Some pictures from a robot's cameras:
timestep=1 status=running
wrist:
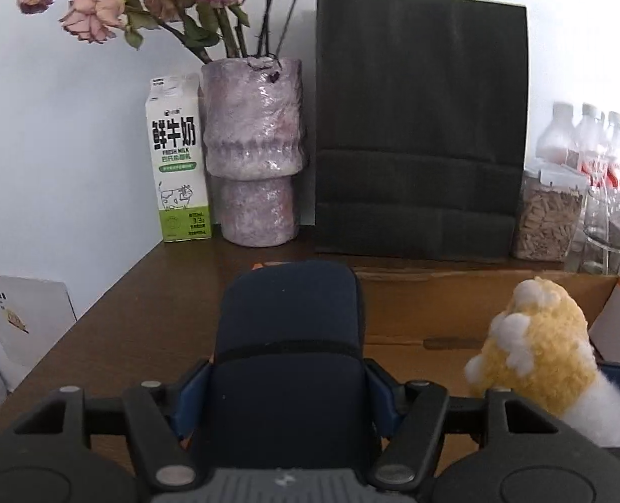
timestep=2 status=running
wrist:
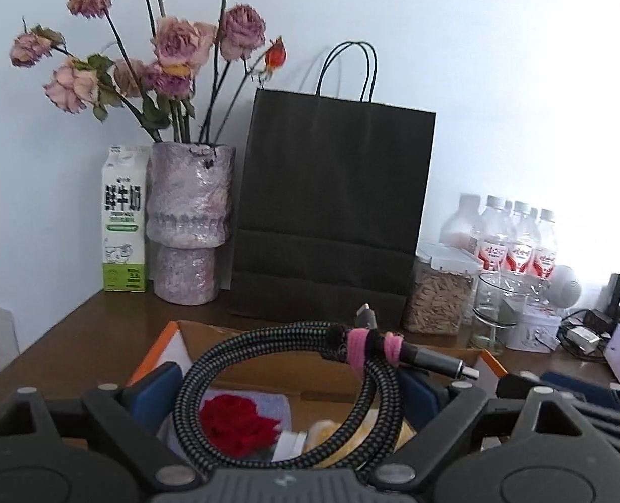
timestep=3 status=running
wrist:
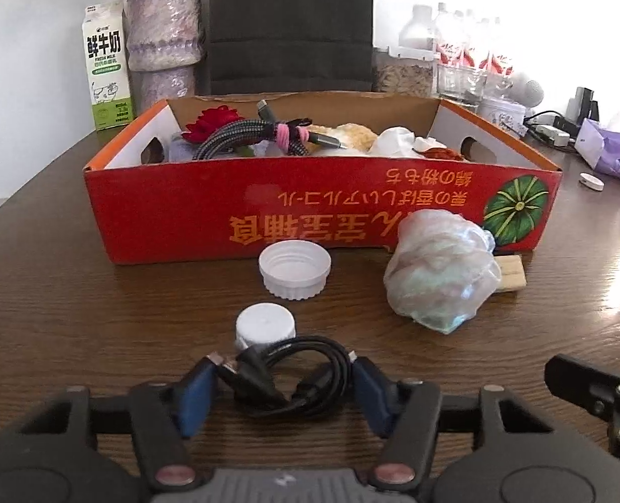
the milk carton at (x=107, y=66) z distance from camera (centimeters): 51.7
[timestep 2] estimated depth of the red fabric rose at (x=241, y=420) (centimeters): 22.4
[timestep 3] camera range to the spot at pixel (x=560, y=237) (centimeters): 29.6
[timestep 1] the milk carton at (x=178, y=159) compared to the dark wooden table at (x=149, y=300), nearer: dark wooden table
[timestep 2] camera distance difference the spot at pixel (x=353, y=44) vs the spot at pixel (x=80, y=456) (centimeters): 48.5
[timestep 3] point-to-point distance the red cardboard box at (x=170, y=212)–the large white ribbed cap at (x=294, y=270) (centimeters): 8.3
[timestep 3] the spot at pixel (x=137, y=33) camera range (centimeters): 47.7
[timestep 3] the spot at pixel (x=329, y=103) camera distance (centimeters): 40.9
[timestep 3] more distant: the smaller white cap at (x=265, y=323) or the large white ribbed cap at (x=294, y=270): large white ribbed cap
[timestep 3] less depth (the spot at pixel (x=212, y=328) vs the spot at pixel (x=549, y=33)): spot at pixel (x=212, y=328)
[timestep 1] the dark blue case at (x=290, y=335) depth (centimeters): 14.6
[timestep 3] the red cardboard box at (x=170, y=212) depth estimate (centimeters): 21.5
